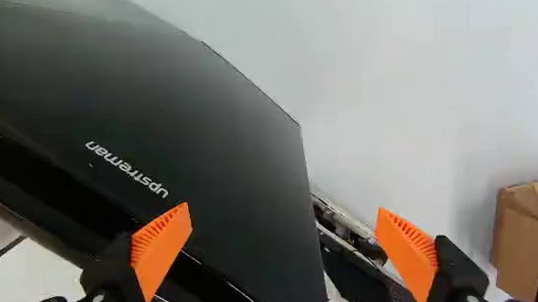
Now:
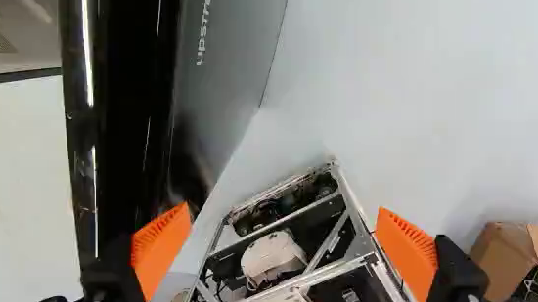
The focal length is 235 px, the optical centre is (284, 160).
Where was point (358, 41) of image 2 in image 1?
[287, 79]
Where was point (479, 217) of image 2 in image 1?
[489, 184]
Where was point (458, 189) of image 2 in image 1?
[449, 169]
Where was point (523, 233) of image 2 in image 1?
[534, 194]
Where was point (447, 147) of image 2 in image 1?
[417, 135]
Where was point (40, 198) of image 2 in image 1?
hidden
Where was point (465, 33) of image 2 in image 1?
[383, 31]
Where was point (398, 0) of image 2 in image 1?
[307, 31]
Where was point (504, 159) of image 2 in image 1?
[485, 126]
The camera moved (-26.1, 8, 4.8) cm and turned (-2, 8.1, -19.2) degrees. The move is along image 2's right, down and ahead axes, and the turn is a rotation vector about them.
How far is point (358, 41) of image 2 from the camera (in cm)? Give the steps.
Match in image 1: (287, 79)
Lens distortion: small
With the camera's turn undone = (287, 79) rotated by (2, -8.1, 19.2) degrees = (282, 70)
Disparity in x = 282 - 358 = -76 px
Pixels from centre = 282 - 284 = -2 px
Depth = (focal length * move right - pixels from centre * move ahead) / disparity = (235 * (-26.1) - (-2) * 4.8) / (-76) = (-6133.5 - (-9.6)) / (-76) = -6123.9 / (-76) = 80.6 cm
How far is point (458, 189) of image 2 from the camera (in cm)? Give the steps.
Match in image 1: (449, 169)
Lens distortion: small
With the camera's turn undone = (449, 169) rotated by (2, -8.1, 19.2) degrees = (394, 205)
Disparity in x = 394 - 458 = -64 px
Pixels from centre = 394 - 284 = 110 px
Depth = (focal length * move right - pixels from centre * move ahead) / disparity = (235 * (-26.1) - 110 * 4.8) / (-64) = (-6133.5 - 528) / (-64) = -6661.5 / (-64) = 104.1 cm
